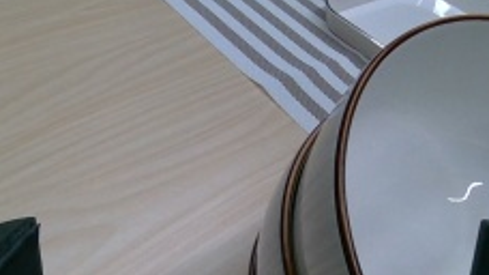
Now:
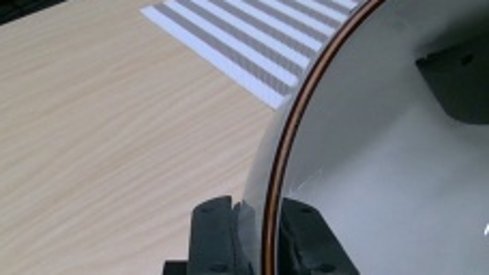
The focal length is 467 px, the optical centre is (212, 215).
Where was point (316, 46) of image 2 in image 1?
[290, 22]
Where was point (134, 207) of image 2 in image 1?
[110, 156]
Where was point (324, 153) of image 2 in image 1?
[351, 132]
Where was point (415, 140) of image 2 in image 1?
[424, 131]
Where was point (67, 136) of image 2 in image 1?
[34, 72]
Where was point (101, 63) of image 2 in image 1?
out of view
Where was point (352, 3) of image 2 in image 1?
out of view
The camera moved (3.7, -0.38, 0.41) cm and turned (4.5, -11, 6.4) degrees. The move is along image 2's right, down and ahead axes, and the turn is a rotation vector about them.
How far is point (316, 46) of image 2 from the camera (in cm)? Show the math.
Match in image 1: (290, 22)
Lens distortion: small
With the camera's turn undone = (290, 22) rotated by (-4.5, 11, -6.4) degrees = (361, 43)
Parallax in x = 361 - 316 = 45 px
Pixels from centre = 361 - 212 = 149 px
Depth = (focal length × move right - pixels from centre × move ahead) / parallax = (467 × 3.7 - 149 × 0.41) / 45 = (1727.9 - 61.09) / 45 = 1666.81 / 45 = 37.0 cm
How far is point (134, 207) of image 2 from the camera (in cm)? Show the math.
Match in image 1: (110, 156)
Lens distortion: small
With the camera's turn undone = (110, 156) rotated by (-4.5, 11, -6.4) degrees = (198, 200)
Parallax in x = 198 - 134 = 64 px
Pixels from centre = 198 - 212 = -14 px
Depth = (focal length × move right - pixels from centre × move ahead) / parallax = (467 × 3.7 - (-14) × 0.41) / 64 = (1727.9 - (-5.74)) / 64 = 1733.64 / 64 = 27.1 cm
